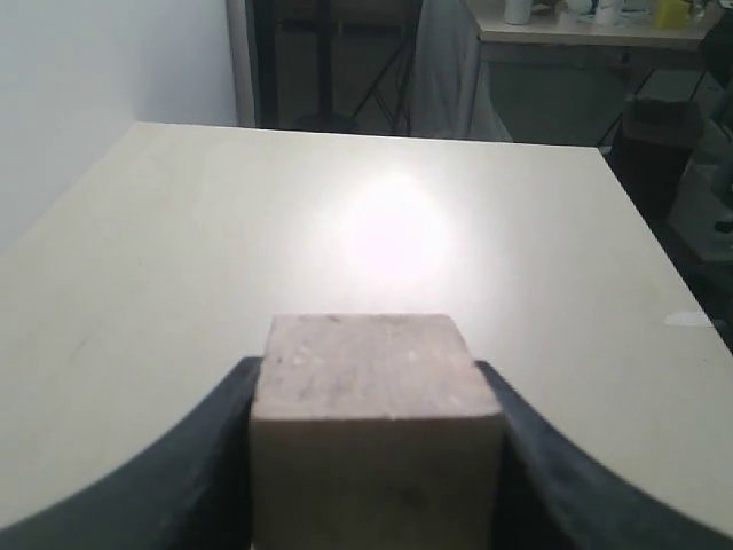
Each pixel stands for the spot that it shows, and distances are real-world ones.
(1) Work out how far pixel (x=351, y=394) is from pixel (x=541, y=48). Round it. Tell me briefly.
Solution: roughly 156cm
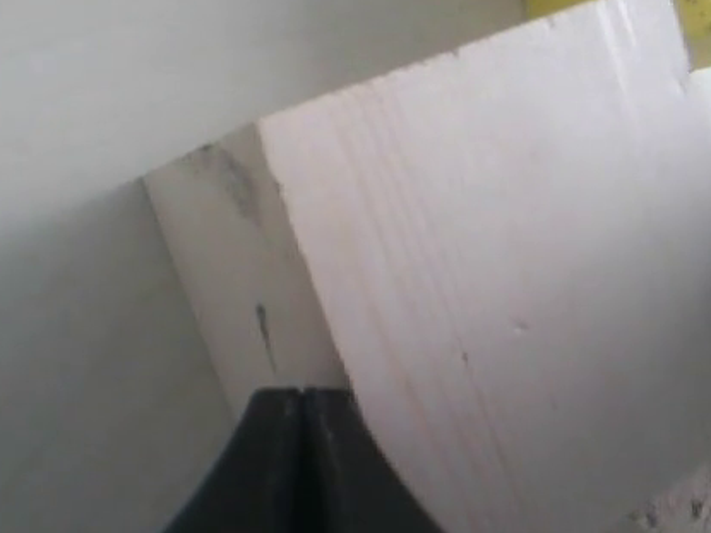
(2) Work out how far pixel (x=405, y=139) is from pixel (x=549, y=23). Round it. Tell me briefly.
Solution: roughly 3cm
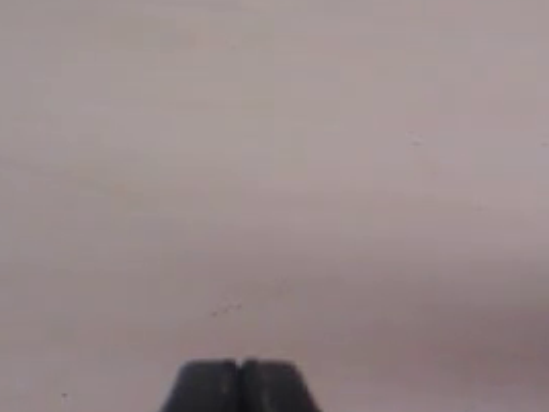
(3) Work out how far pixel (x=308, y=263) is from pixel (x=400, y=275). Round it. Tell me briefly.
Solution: roughly 4cm
